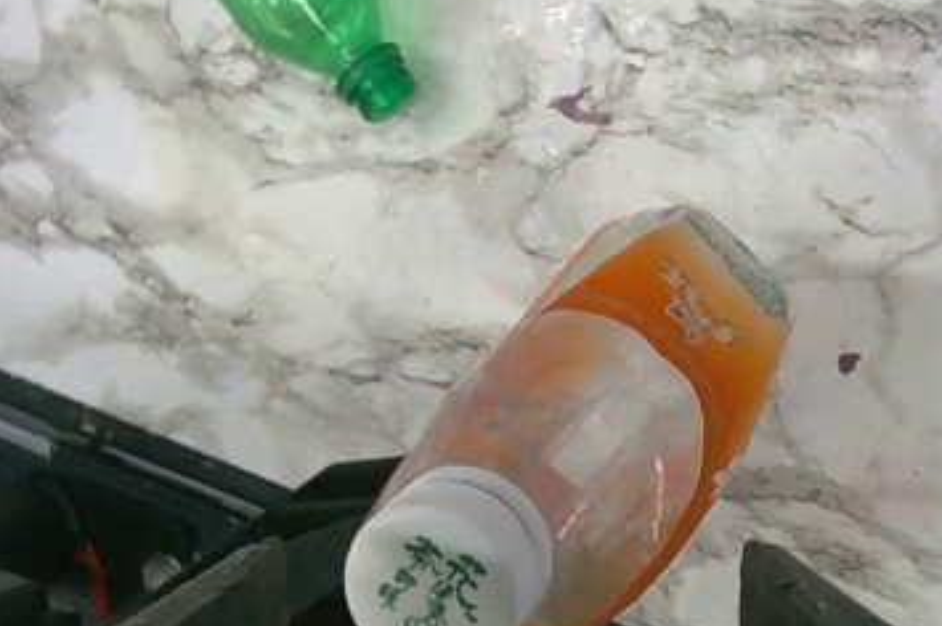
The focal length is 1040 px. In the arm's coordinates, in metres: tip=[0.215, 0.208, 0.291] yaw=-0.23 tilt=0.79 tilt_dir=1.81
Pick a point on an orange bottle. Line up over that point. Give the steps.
Orange bottle: at (574, 462)
Spot straight below the gripper: (625, 496)
Error right in the image: about -0.005 m
Error up in the image: about 0.008 m
Image right, in the arm's axes = (cos(yaw), sin(yaw)) = (cos(-0.23), sin(-0.23)) = (0.974, -0.228)
Image up, in the arm's axes = (-sin(yaw), cos(yaw)) = (0.228, 0.974)
Move = error right * image right + error up * image up = -0.005 * (0.974, -0.228) + 0.008 * (0.228, 0.974) = (-0.003, 0.009) m
Goal = tip + move = (0.215, 0.208) + (-0.003, 0.009) = (0.212, 0.217) m
Distance to move = sqrt((-0.003)^2 + 0.009^2) = 0.009 m
Already lined up (within 0.02 m)? 0.009 < 0.02, so yes
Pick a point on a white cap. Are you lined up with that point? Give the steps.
White cap: at (449, 563)
Spot straight below the gripper: (625, 496)
Error right in the image: about -0.014 m
Error up in the image: about -0.002 m
Image right, in the arm's axes = (cos(yaw), sin(yaw)) = (cos(-0.23), sin(-0.23)) = (0.974, -0.228)
Image up, in the arm's axes = (-sin(yaw), cos(yaw)) = (0.228, 0.974)
Move = error right * image right + error up * image up = -0.014 * (0.974, -0.228) + (-0.002) * (0.228, 0.974) = (-0.014, 0.001) m
Goal = tip + move = (0.215, 0.208) + (-0.014, 0.001) = (0.201, 0.209) m
Distance to move = sqrt((-0.014)^2 + 0.001^2) = 0.014 m
Lined up (within 0.02 m)? 0.014 < 0.02, so yes
